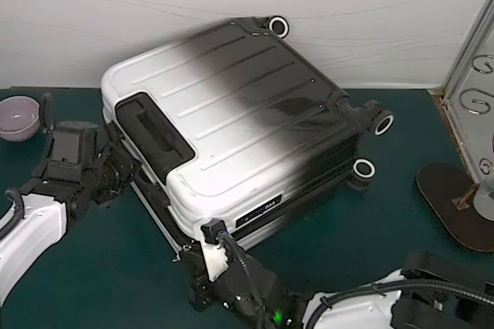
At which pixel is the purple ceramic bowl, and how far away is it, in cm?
(13, 118), 113.3 cm
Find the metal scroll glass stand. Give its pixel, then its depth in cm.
(445, 199), 102.1 cm
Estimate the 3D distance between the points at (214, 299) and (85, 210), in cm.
25.0
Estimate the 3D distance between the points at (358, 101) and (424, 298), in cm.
46.9
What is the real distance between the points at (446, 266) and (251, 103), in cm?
46.8
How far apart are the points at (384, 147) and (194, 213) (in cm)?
41.2
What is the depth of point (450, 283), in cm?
50.5
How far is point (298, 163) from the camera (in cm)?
82.6
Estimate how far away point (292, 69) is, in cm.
96.2
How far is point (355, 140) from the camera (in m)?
0.885
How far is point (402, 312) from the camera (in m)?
0.489
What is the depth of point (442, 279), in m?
0.508
